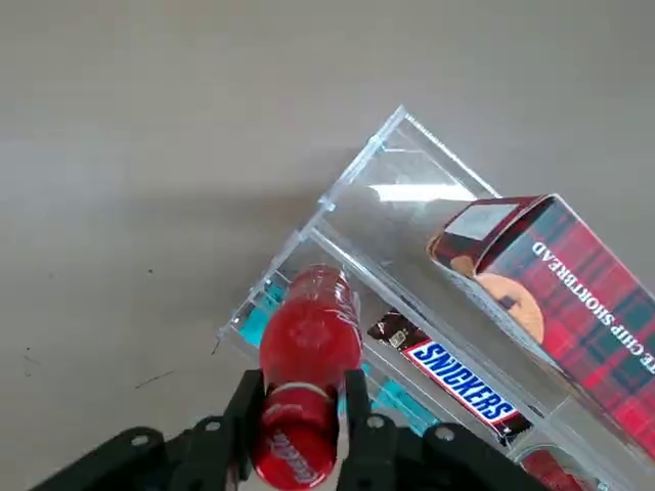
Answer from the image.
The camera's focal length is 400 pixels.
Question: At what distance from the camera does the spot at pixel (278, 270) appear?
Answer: 375 millimeters.

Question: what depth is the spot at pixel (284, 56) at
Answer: 352 millimeters.

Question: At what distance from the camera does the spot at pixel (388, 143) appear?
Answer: 352 millimeters.

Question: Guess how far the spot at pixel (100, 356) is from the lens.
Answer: 396 millimeters.

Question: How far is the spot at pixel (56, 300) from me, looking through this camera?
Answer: 388 millimeters.

